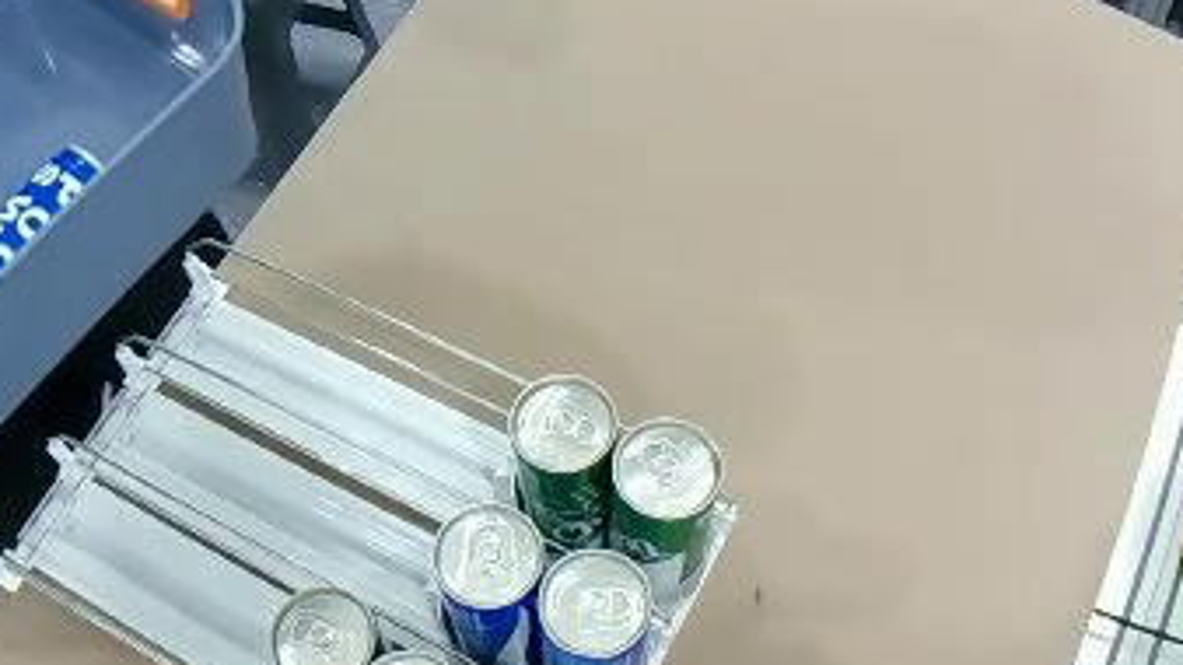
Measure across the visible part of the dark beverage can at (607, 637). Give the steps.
Actual size ≈ 4.6 cm
Endpoints: (544, 637), (645, 637)
Size in pixels = 645 − 544 = 101 px
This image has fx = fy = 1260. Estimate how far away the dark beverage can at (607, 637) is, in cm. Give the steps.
Distance from the camera = focal length × actual size ÷ size in pixels = 1260 × 4.6 ÷ 101 = 57.4 cm
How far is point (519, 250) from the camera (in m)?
0.806
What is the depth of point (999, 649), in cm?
66.7
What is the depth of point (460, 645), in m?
0.663
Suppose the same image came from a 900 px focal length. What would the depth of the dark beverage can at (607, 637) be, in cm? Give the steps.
Distance from the camera = focal length × actual size ÷ size in pixels = 900 × 4.6 ÷ 101 = 41.0 cm
